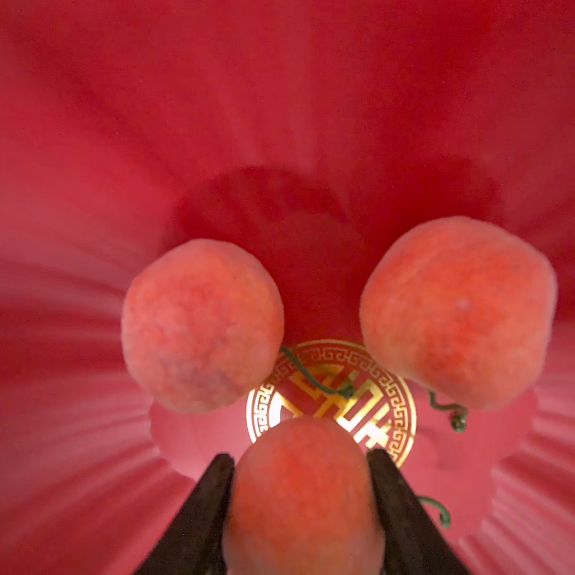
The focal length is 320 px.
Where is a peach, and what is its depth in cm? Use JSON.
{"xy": [201, 324], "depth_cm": 7.0}
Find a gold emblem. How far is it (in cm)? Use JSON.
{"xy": [376, 414], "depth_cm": 11.3}
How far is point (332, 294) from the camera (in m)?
0.104
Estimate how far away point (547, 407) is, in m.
0.103
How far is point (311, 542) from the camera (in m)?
0.067
